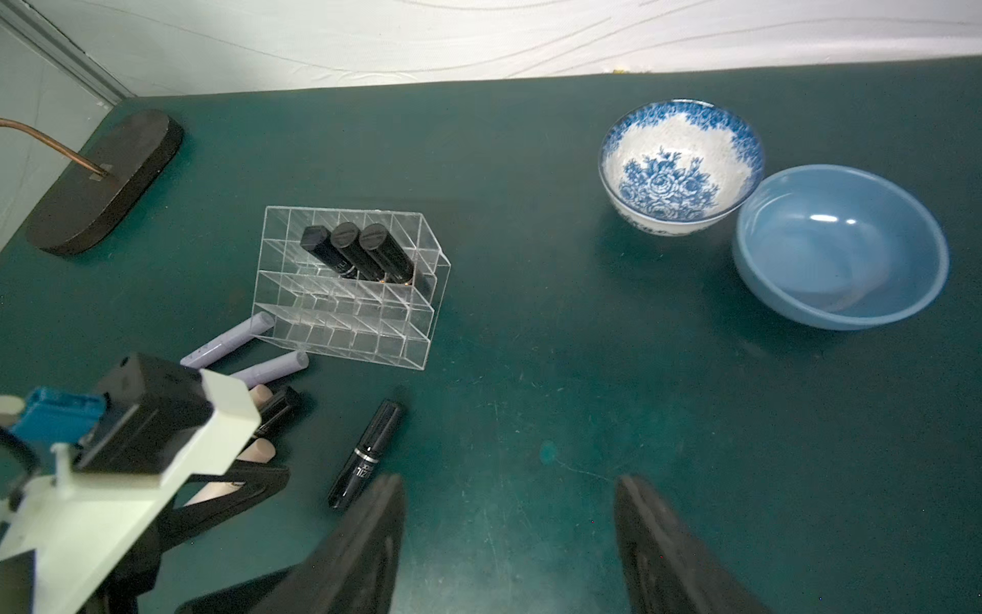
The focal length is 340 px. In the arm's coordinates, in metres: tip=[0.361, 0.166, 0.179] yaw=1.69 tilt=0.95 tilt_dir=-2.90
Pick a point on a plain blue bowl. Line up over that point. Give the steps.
Plain blue bowl: pixel (839, 250)
Spot straight below the gripper: (543, 494)
Error right in the image ≈ 0.239 m
Error up in the image ≈ 0.159 m
Image right, in the arm's axes = (cos(yaw), sin(yaw)) = (cos(1.69), sin(1.69)) = (-0.119, 0.993)
Image up, in the arm's axes = (-sin(yaw), cos(yaw)) = (-0.993, -0.119)
Move = error right · image right + error up · image up = 0.239 · (-0.119, 0.993) + 0.159 · (-0.993, -0.119) = (-0.186, 0.218) m
New position = tip + move = (0.361, 0.166) + (-0.186, 0.218) = (0.175, 0.384) m
Length of the move = √((-0.186)² + 0.218²) = 0.287 m
Lined up to begin with (within 0.02 m)? 0.287 ≥ 0.02, so no
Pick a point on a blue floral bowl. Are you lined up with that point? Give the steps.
Blue floral bowl: pixel (685, 175)
Spot straight below the gripper: (543, 494)
Error right in the image ≈ 0.139 m
Error up in the image ≈ 0.235 m
Image right, in the arm's axes = (cos(yaw), sin(yaw)) = (cos(1.69), sin(1.69)) = (-0.119, 0.993)
Image up, in the arm's axes = (-sin(yaw), cos(yaw)) = (-0.993, -0.119)
Move = error right · image right + error up · image up = 0.139 · (-0.119, 0.993) + 0.235 · (-0.993, -0.119) = (-0.250, 0.110) m
New position = tip + move = (0.361, 0.166) + (-0.250, 0.110) = (0.111, 0.276) m
Length of the move = √((-0.250)² + 0.110²) = 0.273 m
Lined up (within 0.02 m)? 0.273 ≥ 0.02, so no
